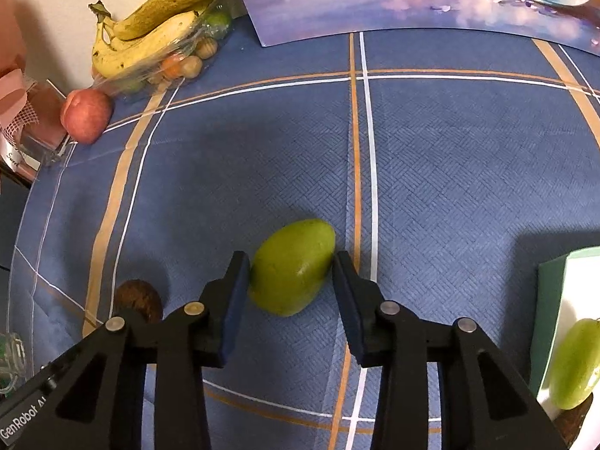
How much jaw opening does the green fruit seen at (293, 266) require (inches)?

1.4in.

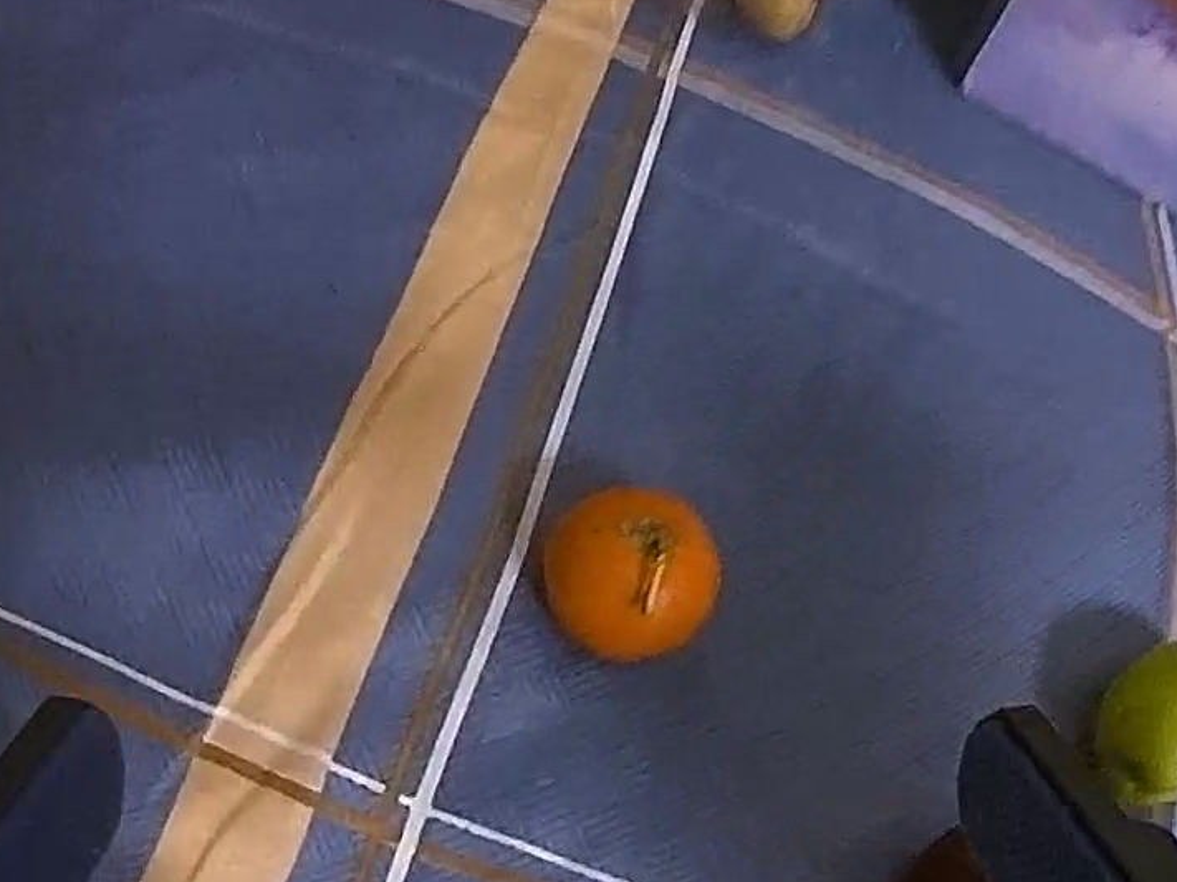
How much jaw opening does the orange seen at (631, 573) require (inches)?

1.4in.

